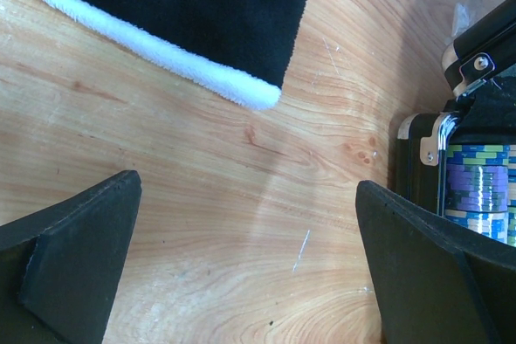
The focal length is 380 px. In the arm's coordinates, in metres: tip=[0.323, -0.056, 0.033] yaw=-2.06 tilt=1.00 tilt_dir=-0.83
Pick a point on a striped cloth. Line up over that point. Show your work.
Striped cloth: pixel (221, 3)
Going straight down, the gripper lands at: (222, 180)
Offset right in the image ≈ -0.009 m
Offset up in the image ≈ 0.074 m
Image right, in the arm's axes = (cos(yaw), sin(yaw)) = (cos(-2.06), sin(-2.06)) = (-0.470, -0.883)
Image up, in the arm's axes = (-sin(yaw), cos(yaw)) = (0.883, -0.470)
Move = offset right * image right + offset up * image up = -0.009 * (-0.470, -0.883) + 0.074 * (0.883, -0.470) = (0.070, -0.027) m
New position = tip + move = (0.323, -0.056) + (0.070, -0.027) = (0.393, -0.083) m
Distance to move = sqrt(0.070^2 + (-0.027)^2) = 0.075 m
Already lined up (within 0.02 m)? 0.075 >= 0.02, so no
